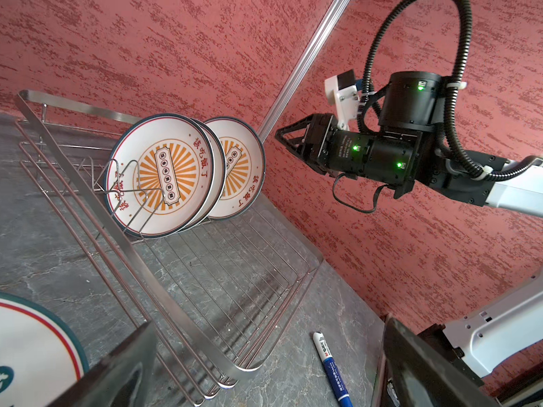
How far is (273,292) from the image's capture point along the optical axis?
1.502 feet

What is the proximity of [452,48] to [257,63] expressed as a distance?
0.56m

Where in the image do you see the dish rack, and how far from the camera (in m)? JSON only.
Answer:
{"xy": [173, 282], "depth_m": 0.338}

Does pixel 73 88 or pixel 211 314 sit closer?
pixel 211 314

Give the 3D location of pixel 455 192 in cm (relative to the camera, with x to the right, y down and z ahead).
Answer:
(21.4, -1.2, 26.7)

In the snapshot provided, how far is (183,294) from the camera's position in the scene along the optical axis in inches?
13.08

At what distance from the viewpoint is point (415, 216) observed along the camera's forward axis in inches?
26.98

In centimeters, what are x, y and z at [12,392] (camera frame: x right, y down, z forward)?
(-18.8, 12.8, 16.5)

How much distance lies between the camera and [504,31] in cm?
58.6

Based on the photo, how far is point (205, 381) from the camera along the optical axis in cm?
26.3

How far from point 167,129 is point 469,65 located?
787 millimetres

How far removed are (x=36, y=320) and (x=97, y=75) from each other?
458 mm

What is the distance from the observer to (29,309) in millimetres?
192

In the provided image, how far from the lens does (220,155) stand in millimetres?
358

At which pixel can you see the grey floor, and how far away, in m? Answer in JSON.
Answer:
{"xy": [0, 211], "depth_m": 0.268}

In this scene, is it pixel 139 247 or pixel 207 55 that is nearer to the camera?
pixel 139 247

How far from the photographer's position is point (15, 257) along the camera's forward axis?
0.795 ft

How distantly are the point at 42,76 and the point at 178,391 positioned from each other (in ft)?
1.76

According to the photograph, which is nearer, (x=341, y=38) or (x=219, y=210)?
(x=219, y=210)
